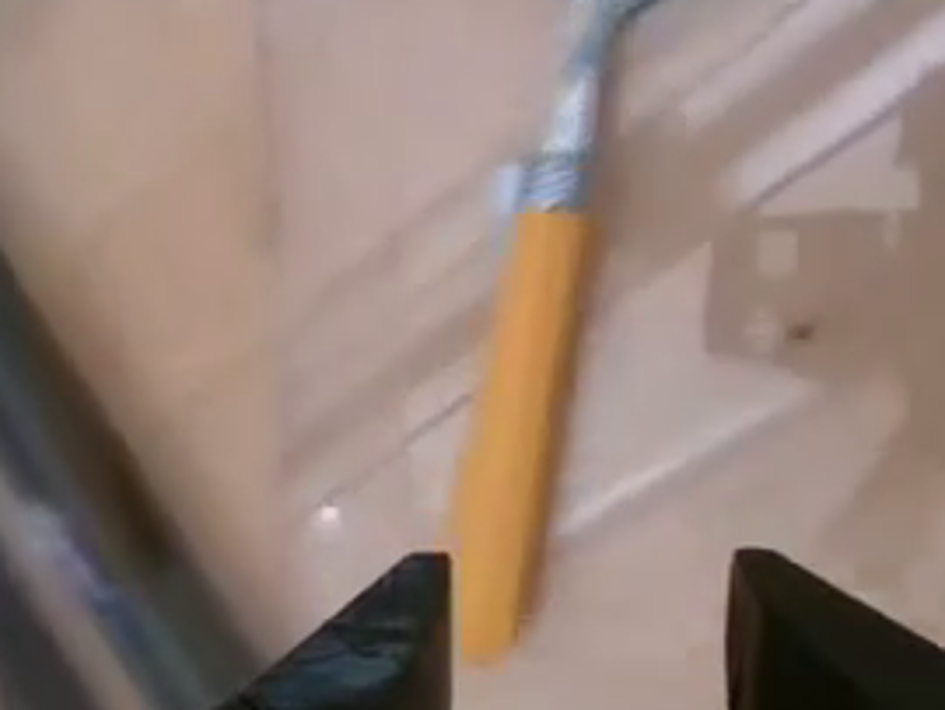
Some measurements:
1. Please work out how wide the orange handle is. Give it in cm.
1.7
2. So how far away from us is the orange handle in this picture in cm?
22.1
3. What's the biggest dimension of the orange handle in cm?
9.4
